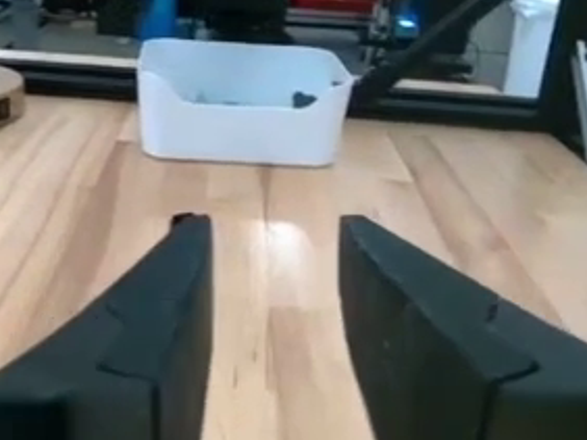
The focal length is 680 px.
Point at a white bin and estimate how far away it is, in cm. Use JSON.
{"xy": [219, 115], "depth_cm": 59.9}
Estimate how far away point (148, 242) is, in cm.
47.8
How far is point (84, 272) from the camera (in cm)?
43.7
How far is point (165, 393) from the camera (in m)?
0.062
